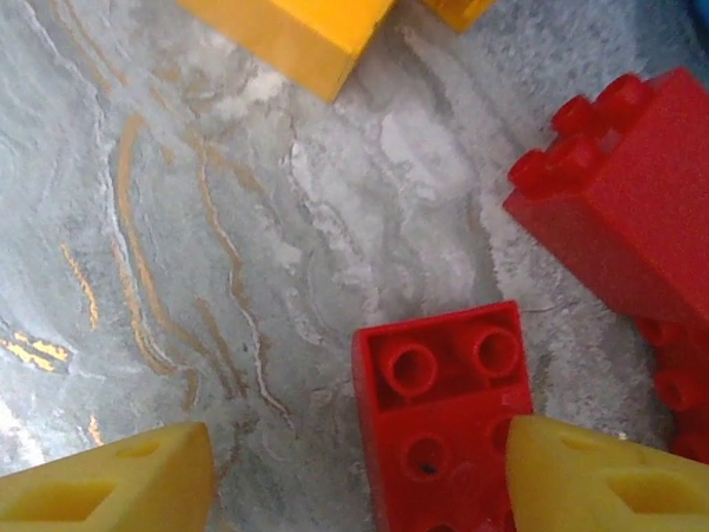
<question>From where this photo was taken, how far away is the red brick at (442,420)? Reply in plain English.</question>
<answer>About 4.0 inches from the camera.</answer>
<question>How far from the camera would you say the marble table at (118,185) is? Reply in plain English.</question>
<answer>Roughly 4.3 inches from the viewpoint.</answer>
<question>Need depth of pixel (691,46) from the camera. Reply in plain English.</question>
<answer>Estimated at 5.1 inches.</answer>
